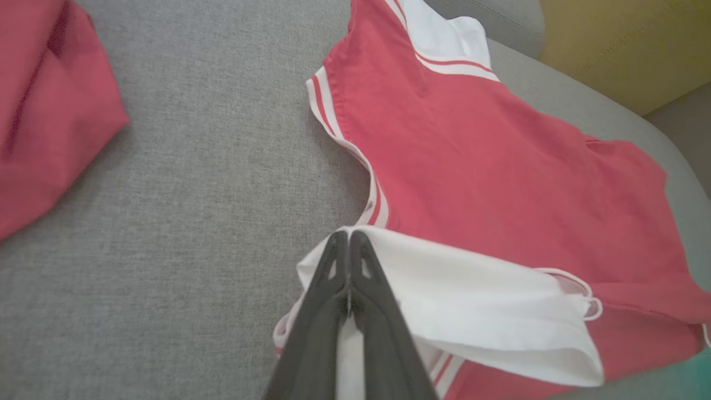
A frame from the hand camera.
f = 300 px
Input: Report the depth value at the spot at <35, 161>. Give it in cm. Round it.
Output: Estimated at 10 cm.
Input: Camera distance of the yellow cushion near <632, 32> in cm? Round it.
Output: Approximately 50 cm.
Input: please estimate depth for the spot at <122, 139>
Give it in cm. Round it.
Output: That's 13 cm.
